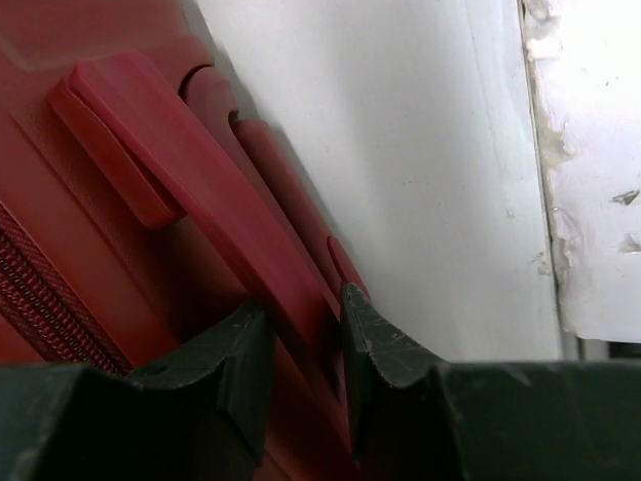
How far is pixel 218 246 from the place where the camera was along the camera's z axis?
0.112 meters

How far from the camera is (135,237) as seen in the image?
113 millimetres

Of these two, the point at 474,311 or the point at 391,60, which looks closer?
the point at 391,60

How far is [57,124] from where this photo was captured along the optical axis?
105mm

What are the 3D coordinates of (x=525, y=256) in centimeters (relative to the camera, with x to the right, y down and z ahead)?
(8.6, 0.7, 16.7)

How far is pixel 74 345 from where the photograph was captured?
0.320ft

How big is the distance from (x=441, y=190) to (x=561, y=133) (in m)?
0.048

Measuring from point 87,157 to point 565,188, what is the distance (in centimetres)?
15.6

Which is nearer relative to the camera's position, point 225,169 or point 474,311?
point 225,169

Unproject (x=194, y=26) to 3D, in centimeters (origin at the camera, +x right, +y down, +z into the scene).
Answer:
(-5.5, -9.3, 17.5)

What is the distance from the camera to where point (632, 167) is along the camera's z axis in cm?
13.0

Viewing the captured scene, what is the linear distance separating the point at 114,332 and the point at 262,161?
0.283 ft

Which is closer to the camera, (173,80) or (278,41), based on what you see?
(173,80)

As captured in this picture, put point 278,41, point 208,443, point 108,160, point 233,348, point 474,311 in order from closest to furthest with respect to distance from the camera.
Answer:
point 208,443 → point 233,348 → point 108,160 → point 278,41 → point 474,311

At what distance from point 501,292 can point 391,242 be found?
0.055 meters

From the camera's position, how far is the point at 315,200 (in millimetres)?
201

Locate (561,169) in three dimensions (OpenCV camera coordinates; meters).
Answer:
(0.085, -0.025, 0.141)

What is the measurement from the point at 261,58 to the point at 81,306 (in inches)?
4.89

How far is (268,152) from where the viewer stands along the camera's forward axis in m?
0.165

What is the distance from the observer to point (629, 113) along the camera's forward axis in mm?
123

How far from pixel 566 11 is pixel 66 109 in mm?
142

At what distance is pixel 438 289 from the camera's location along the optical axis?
0.645ft

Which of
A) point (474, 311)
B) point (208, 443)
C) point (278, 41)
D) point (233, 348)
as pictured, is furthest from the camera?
point (474, 311)
